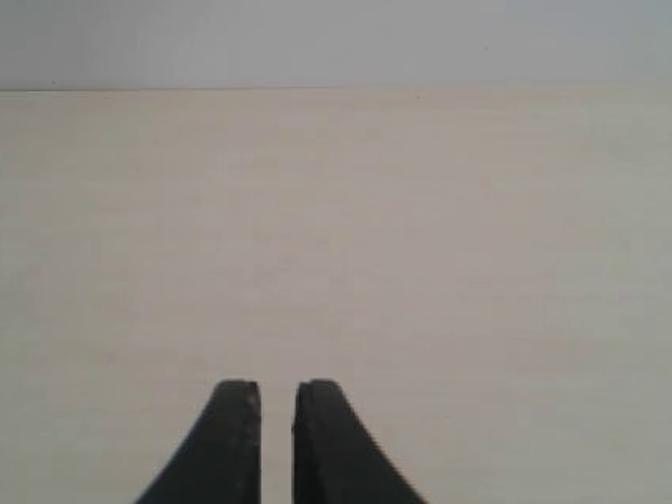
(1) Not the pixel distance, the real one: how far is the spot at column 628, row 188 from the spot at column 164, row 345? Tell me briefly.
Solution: About 32.7 cm apart.
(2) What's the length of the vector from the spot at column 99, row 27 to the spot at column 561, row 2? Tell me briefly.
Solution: Just about 37.7 cm.
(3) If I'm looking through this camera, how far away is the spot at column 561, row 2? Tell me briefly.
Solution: 63.1 cm, roughly.
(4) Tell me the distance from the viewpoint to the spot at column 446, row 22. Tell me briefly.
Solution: Depth: 63.9 cm.
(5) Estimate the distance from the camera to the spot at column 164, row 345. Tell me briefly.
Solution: About 40.0 cm from the camera.
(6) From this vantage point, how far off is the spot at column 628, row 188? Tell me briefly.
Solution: About 53.6 cm.
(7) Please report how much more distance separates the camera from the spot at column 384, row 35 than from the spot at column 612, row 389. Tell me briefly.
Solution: Approximately 25.9 cm.
